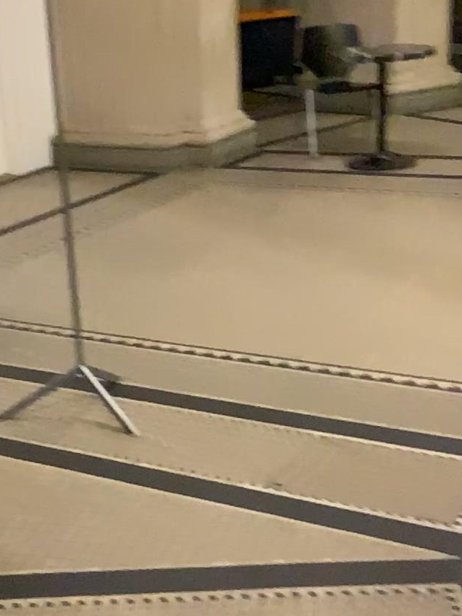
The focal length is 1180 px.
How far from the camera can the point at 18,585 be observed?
2.94 meters

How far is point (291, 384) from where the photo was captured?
4.19 metres

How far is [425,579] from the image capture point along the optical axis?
2882 millimetres

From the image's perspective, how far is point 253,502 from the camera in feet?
10.9

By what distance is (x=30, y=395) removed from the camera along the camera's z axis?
4156 millimetres

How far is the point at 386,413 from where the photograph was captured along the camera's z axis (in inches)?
154

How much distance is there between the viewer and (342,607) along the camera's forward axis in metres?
2.79
